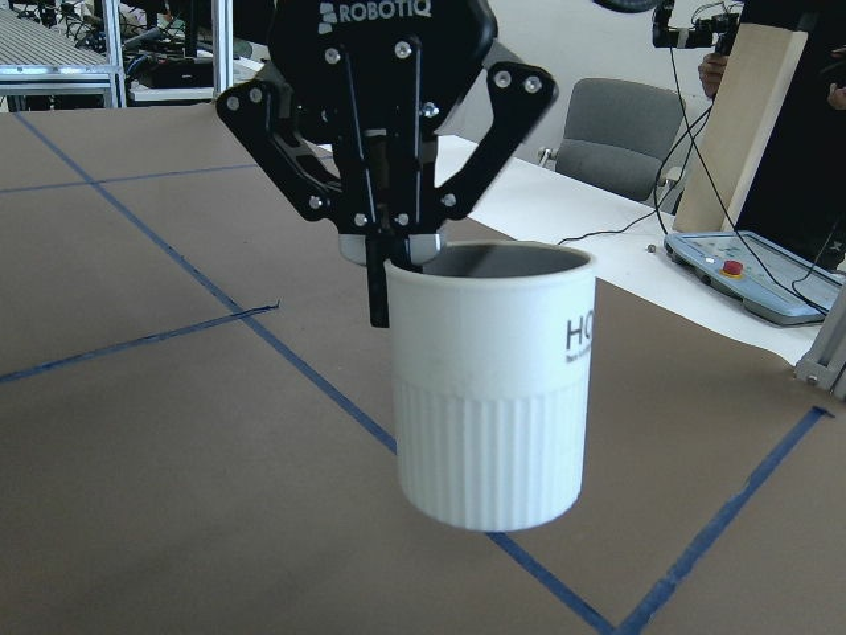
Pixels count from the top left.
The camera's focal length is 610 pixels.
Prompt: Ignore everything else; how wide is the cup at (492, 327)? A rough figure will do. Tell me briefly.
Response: For the cup at (492, 327), the width is 7 cm.

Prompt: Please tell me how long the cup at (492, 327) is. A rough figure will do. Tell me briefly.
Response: Tip to tip, the cup at (492, 327) measures about 11 cm.

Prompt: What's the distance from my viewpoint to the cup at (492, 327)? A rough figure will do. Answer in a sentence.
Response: By my estimate, the cup at (492, 327) is 21 cm from the camera.

